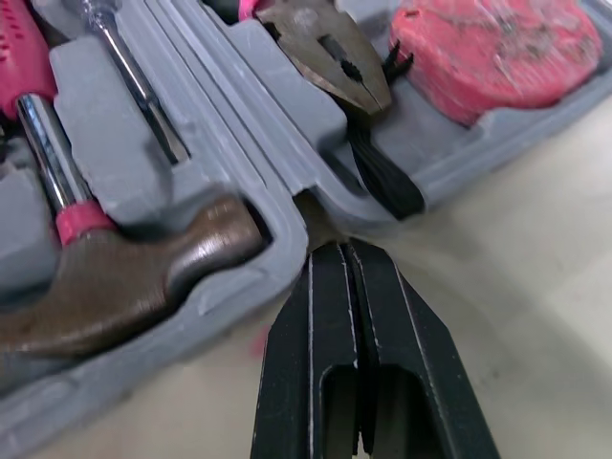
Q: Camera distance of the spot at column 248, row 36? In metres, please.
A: 0.116 metres
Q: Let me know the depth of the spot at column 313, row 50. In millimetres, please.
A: 115 millimetres
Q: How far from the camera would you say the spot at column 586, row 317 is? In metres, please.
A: 0.102 metres
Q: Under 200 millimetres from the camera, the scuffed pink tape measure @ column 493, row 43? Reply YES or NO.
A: YES
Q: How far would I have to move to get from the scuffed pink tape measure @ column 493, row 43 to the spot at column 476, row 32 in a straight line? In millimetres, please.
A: 7 millimetres
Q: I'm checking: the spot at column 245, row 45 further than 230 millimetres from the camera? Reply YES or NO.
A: NO
